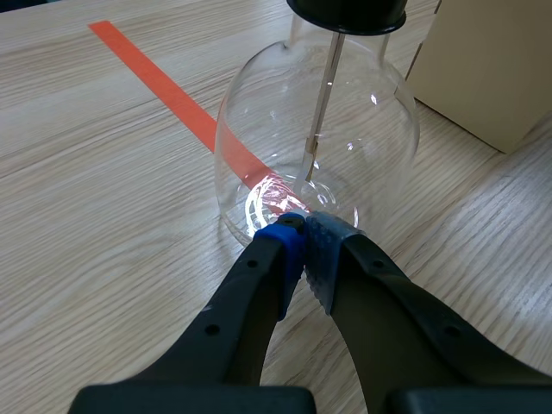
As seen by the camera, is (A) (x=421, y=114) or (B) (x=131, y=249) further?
(A) (x=421, y=114)

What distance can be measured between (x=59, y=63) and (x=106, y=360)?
25.1 centimetres

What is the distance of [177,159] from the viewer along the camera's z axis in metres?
0.222

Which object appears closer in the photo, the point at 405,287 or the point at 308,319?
the point at 405,287

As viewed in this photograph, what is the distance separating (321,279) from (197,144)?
15.3cm

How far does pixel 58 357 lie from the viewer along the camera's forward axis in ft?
0.486

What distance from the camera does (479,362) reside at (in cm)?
5.7

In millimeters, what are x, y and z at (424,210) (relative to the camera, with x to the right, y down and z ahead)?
(92, -3, 212)

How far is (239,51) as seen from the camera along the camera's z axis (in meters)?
0.304

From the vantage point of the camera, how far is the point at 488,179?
232mm

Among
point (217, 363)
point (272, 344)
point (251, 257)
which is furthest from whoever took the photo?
point (272, 344)

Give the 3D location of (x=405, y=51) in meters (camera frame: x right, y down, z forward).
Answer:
(0.123, -0.158, 0.325)

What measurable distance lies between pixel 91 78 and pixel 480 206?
11.87 inches

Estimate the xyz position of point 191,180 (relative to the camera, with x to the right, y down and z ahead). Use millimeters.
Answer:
(-55, -21, 212)

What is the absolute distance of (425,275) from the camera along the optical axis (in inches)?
7.28

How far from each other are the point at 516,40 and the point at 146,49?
0.924 feet

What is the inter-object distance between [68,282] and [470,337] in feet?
0.578

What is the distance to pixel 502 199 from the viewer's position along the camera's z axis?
22.2 centimetres

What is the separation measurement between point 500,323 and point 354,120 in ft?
0.437

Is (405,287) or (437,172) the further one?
(437,172)

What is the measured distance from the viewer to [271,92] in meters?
0.125

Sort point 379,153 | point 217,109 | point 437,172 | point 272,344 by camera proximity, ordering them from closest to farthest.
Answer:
point 379,153, point 272,344, point 437,172, point 217,109

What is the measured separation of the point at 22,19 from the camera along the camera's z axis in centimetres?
31.2
